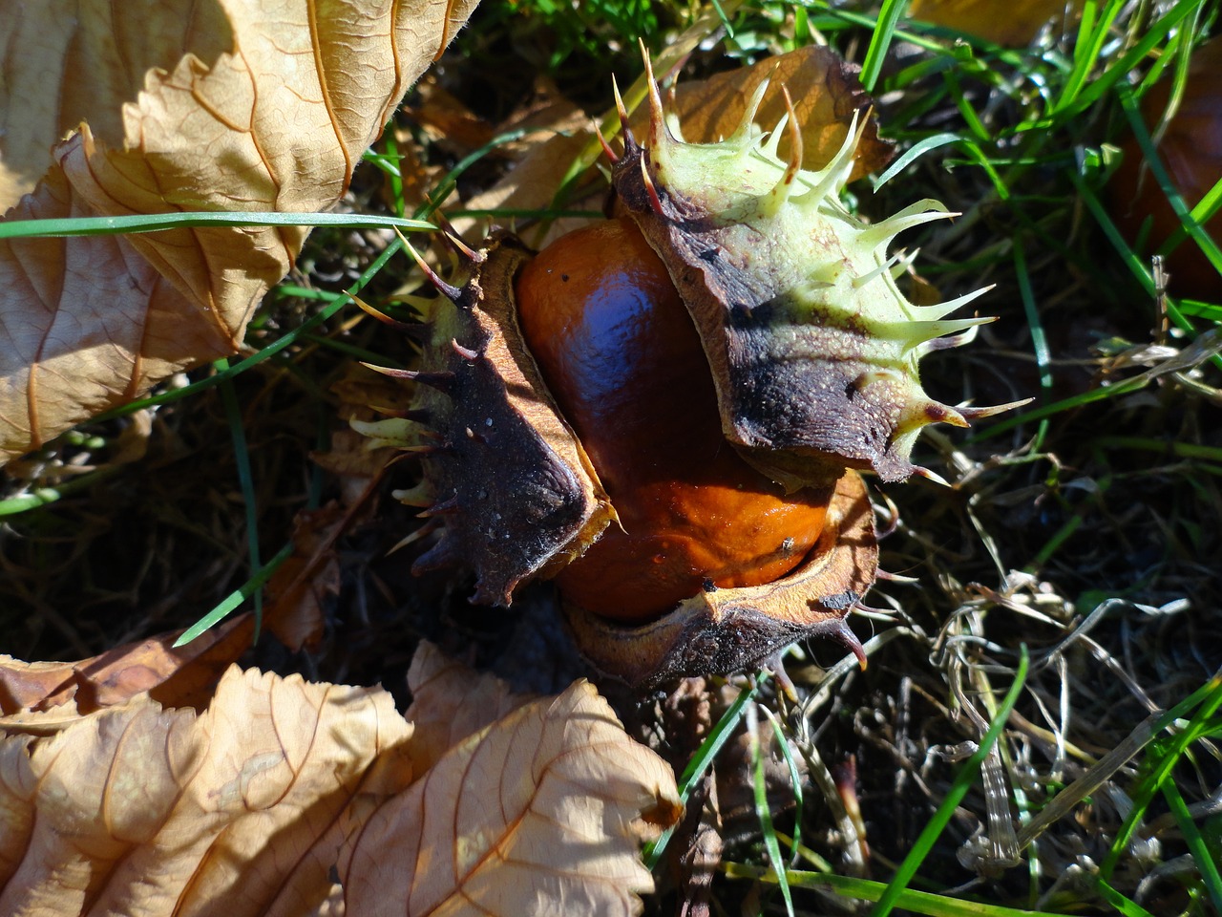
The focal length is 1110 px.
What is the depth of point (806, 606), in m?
0.11
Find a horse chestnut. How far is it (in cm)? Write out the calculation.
Location: (677, 409)
Opposite edges: (496, 599), (921, 203)
Apparent size = √((921 - 496)² + (599 - 203)²) = 581 px
True size ≈ 5.2 cm
Depth = focal length · true size / apparent size = 1110 · 5.2 / 581 = 9.9 cm
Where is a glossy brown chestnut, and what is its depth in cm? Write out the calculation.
Location: (651, 435)
Opposite edges: (567, 236), (718, 585)
Apparent size = √((718 - 567)² + (585 - 236)²) = 380 px
True size ≈ 3.4 cm
Depth = focal length · true size / apparent size = 1110 · 3.4 / 380 = 9.9 cm
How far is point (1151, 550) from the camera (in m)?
0.14
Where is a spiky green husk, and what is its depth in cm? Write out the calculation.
Location: (793, 298)
Opposite edges: (654, 86), (911, 471)
Apparent size = √((911 - 654)² + (471 - 86)²) = 463 px
True size ≈ 4.0 cm
Depth = focal length · true size / apparent size = 1110 · 4.0 / 463 = 9.6 cm
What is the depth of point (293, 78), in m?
0.10
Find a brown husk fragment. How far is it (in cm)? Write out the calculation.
Location: (497, 443)
Opposite edges: (490, 237), (509, 601)
Apparent size = √((509 - 490)² + (601 - 237)²) = 364 px
True size ≈ 3.3 cm
Depth = focal length · true size / apparent size = 1110 · 3.3 / 364 = 10.1 cm
